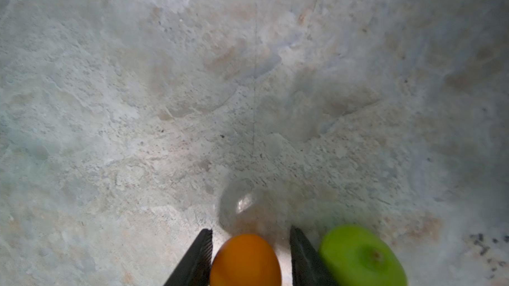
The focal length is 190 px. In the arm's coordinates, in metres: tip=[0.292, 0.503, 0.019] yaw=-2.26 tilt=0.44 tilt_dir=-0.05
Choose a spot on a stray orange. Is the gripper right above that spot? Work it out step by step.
Stray orange: pixel (244, 268)
Where the gripper would land: (247, 239)
Gap right in the picture: about 0.002 m
Gap up in the picture: about -0.004 m
Picture right, in the arm's axes = (cos(yaw), sin(yaw)) = (cos(-2.26), sin(-2.26)) = (-0.636, -0.772)
Picture up, in the arm's axes = (-sin(yaw), cos(yaw)) = (0.772, -0.636)
Move = gap right * picture right + gap up * picture up = 0.002 * (-0.636, -0.772) + (-0.004) * (0.772, -0.636) = (-0.004, 0.001) m
New position = tip + move = (0.292, 0.503) + (-0.004, 0.001) = (0.288, 0.504) m
Length of the move = sqrt((-0.004)^2 + 0.001^2) = 0.004 m
Lined up (within 0.02 m)? 0.004 < 0.02, so yes
